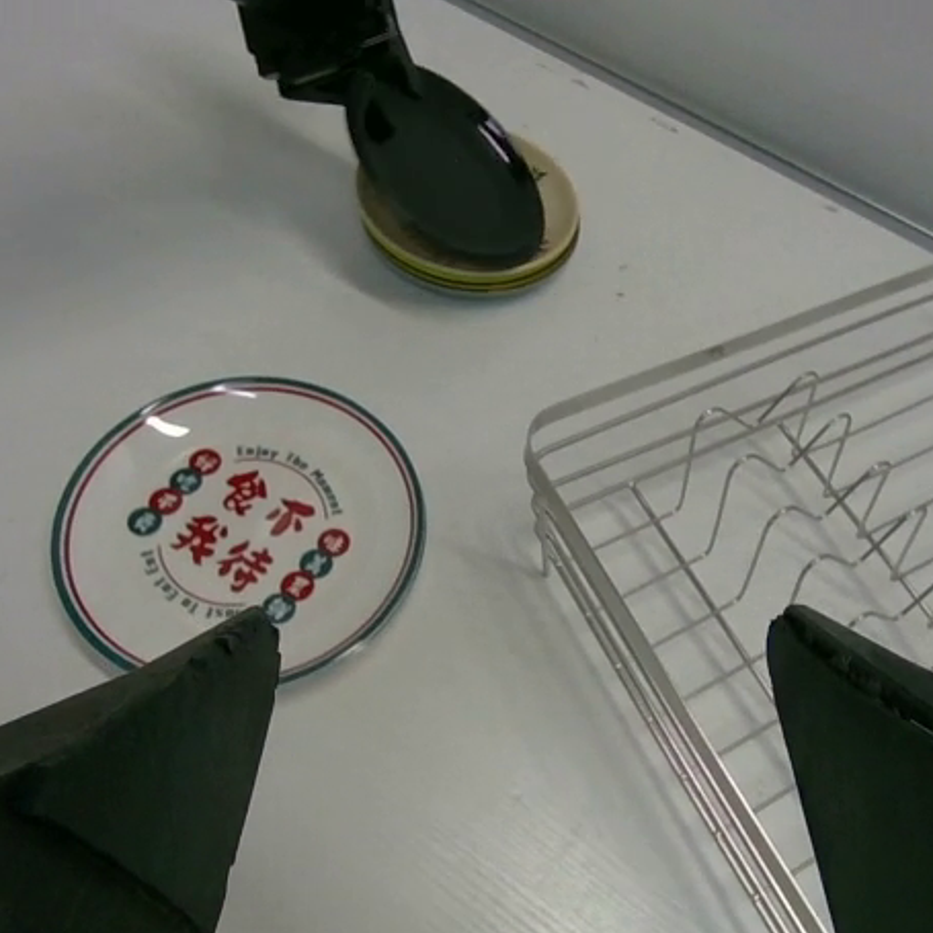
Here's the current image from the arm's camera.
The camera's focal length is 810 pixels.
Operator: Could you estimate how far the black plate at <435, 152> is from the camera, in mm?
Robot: 505 mm.
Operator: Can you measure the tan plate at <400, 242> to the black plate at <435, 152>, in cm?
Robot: 6.1 cm.
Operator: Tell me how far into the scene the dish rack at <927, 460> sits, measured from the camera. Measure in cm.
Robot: 51.0 cm.
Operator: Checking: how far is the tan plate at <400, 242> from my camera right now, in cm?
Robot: 50.3 cm.
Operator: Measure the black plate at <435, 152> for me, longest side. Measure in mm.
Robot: 135 mm.
